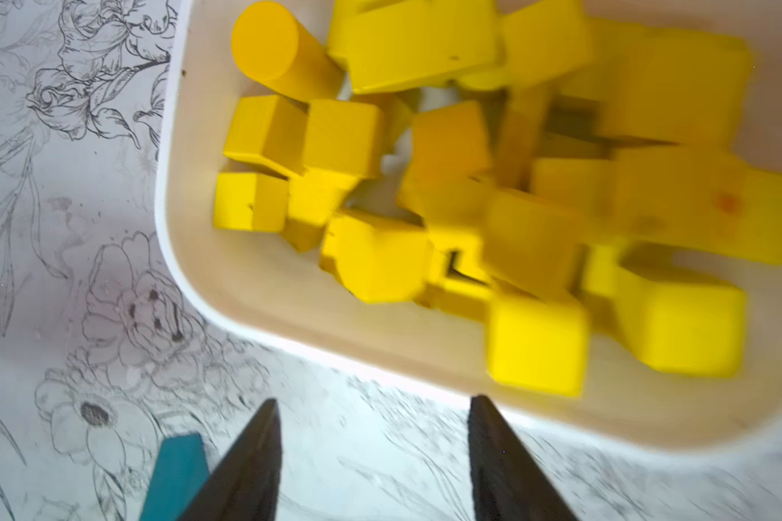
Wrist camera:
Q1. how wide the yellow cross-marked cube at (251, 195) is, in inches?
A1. 1.3

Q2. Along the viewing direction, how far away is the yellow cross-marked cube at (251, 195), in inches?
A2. 7.0

